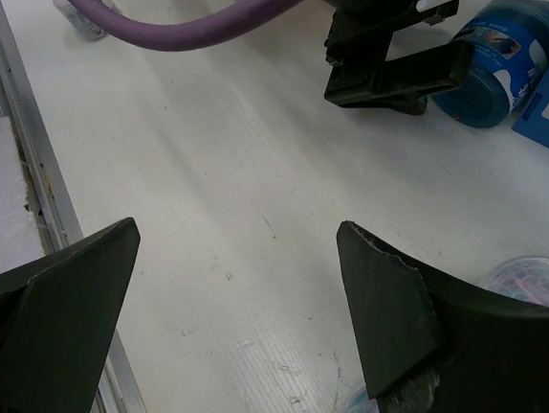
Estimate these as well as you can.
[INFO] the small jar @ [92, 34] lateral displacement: Left by 19.5 centimeters.
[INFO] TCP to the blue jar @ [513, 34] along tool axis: 14.1 centimeters.
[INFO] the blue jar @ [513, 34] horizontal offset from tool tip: Right by 16.9 centimeters.
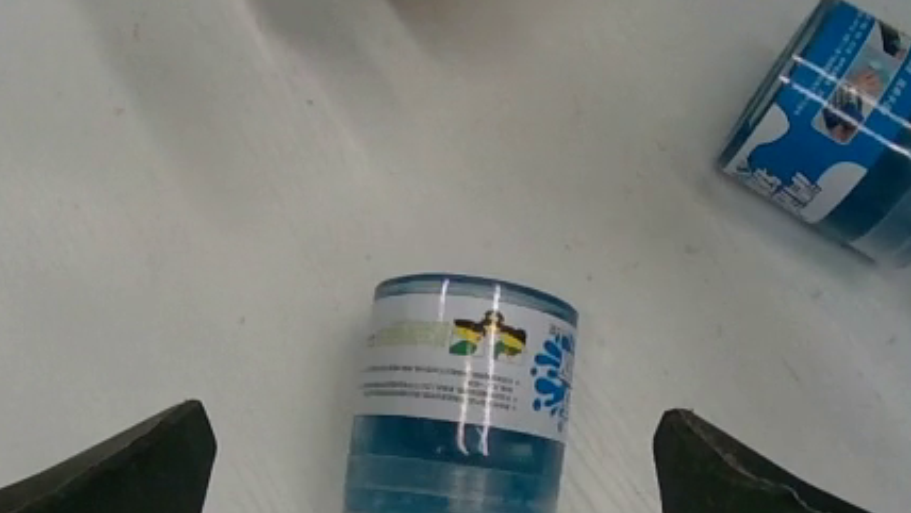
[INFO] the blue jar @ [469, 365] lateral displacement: Right by 0.7 centimeters.
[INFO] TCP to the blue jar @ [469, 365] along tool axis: 5.6 centimeters.
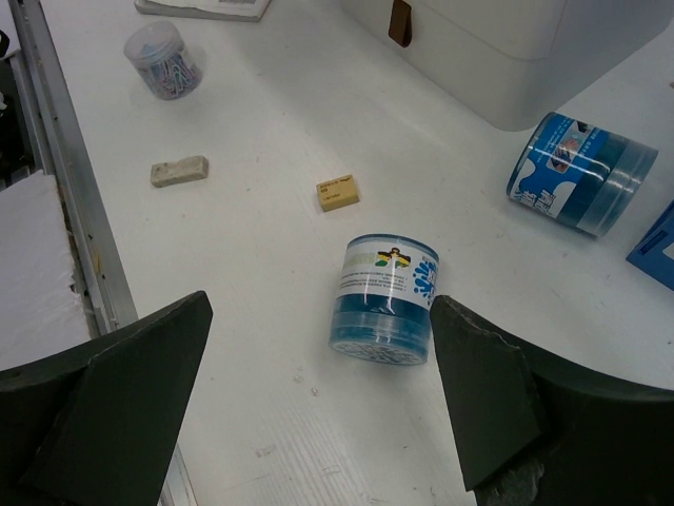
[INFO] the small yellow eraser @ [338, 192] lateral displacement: Right by 0.6 centimeters.
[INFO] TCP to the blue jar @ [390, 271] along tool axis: 7.2 centimeters.
